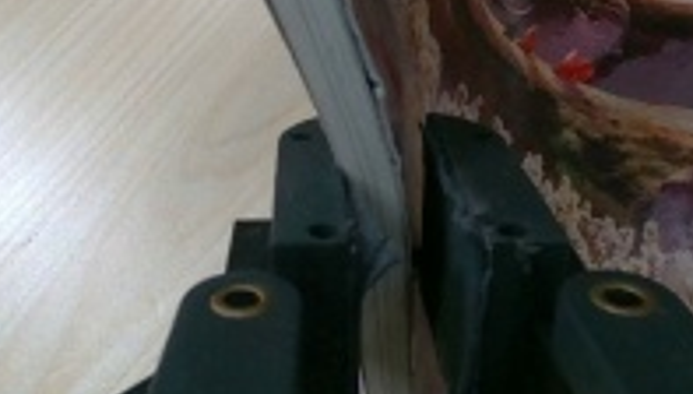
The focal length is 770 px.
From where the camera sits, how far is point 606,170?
0.533 ft

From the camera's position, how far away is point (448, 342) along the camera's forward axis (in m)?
0.086

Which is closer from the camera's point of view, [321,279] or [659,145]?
[321,279]

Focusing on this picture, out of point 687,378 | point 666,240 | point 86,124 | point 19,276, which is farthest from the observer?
point 86,124

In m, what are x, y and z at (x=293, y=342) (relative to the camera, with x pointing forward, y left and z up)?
(0.064, 0.004, -0.012)

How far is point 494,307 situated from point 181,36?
0.214m

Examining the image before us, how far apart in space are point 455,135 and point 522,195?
0.70 inches

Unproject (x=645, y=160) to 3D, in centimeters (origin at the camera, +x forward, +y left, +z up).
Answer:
(16.1, -6.2, 0.8)

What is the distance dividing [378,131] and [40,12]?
10.94 inches

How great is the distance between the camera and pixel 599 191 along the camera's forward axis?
0.159m

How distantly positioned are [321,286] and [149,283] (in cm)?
13.8

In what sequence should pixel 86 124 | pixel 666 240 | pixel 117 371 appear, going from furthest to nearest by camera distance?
pixel 86 124
pixel 117 371
pixel 666 240

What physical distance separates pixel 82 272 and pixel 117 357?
0.110 feet

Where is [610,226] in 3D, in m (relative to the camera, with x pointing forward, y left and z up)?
(0.152, -0.051, -0.006)

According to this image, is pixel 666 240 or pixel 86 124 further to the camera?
pixel 86 124

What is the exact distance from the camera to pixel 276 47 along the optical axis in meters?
0.240

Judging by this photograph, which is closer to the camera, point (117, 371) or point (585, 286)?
point (585, 286)

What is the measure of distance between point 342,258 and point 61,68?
0.241 metres

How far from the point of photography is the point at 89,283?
212mm

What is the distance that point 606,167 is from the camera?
163 millimetres

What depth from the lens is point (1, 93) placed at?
0.289m

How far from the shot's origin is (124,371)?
19.1 centimetres

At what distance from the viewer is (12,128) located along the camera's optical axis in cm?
27.2
